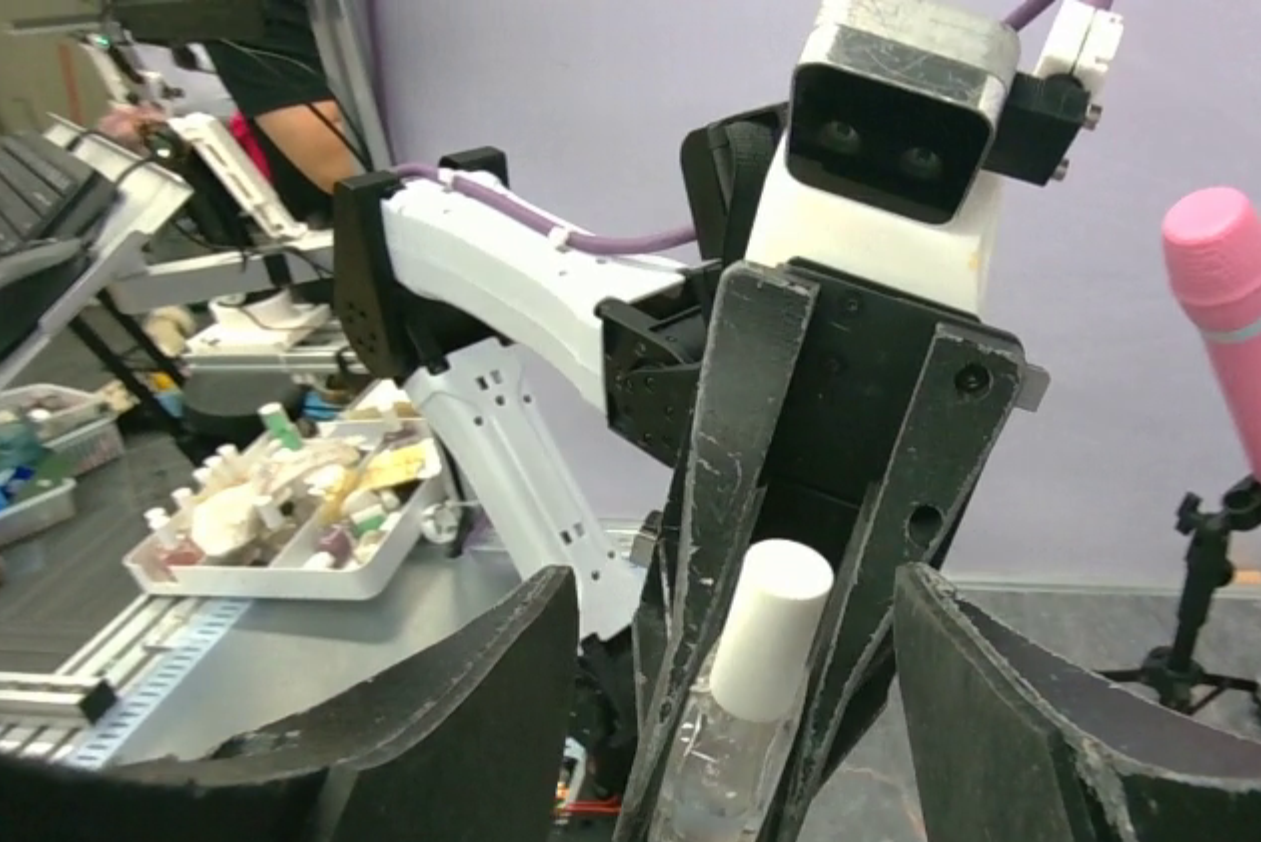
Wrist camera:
The white cap seen at (782, 591) has a width of 0.6 inches.
The longest side of the white cap seen at (782, 591) is approximately 1.3 inches.
Of the bottle seen at (728, 755) and the small black tripod, the lower depth value goes to the bottle.
Between the white cap seen at (782, 591) and the bottle seen at (728, 755), the distance is 1.5 inches.
